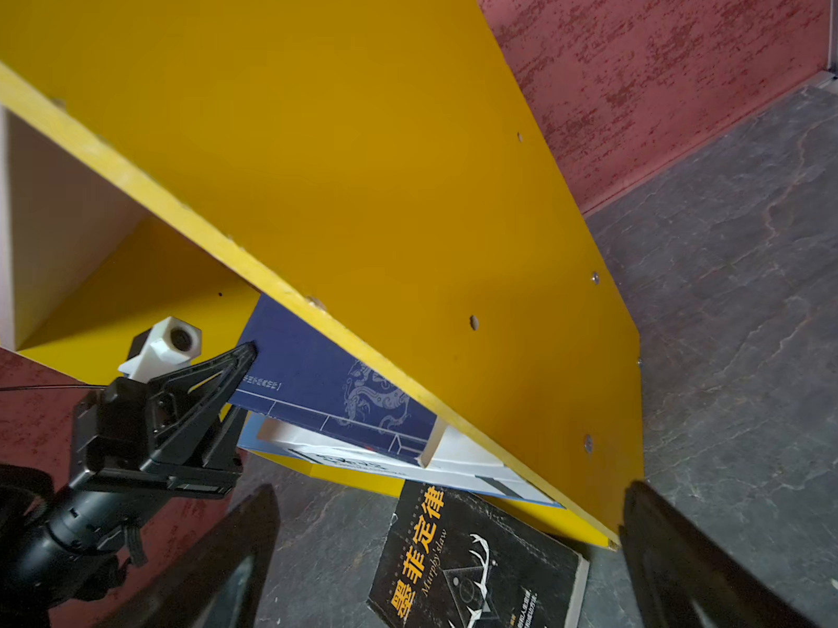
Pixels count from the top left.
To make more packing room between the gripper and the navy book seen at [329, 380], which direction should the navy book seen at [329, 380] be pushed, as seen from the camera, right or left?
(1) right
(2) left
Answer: 2
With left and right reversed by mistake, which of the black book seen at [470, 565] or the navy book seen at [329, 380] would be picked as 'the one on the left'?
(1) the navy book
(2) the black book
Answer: 2
